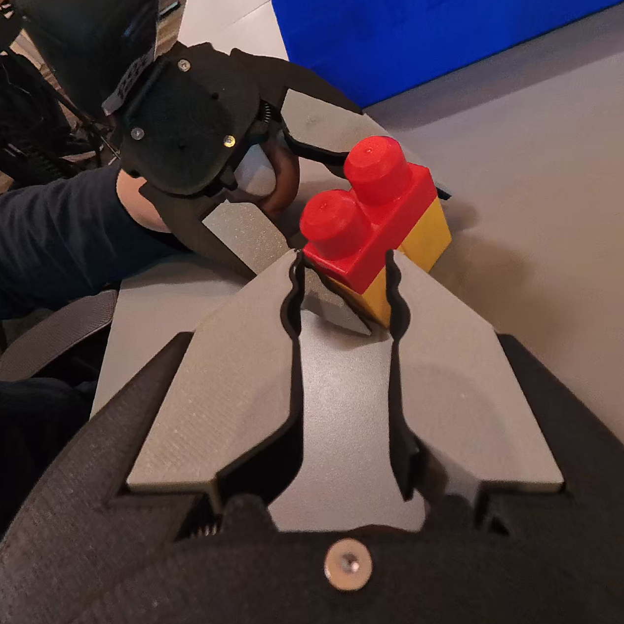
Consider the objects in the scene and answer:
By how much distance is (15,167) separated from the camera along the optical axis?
1864mm

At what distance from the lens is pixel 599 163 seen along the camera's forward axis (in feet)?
0.632

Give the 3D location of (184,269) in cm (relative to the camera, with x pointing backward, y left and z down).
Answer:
(-32.6, 9.8, -3.5)

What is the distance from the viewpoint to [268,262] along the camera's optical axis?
20.0 centimetres

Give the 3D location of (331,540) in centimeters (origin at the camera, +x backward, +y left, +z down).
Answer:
(-5.4, -0.3, 3.0)

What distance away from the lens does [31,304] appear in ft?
1.348

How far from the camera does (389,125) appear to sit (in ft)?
0.938

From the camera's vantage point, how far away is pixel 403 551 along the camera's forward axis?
0.170 ft

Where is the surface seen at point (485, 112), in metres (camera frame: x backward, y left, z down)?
(-0.246, -0.116, -0.132)

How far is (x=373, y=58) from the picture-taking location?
26.9 centimetres

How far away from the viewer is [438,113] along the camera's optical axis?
26.7 cm

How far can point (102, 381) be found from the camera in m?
0.309
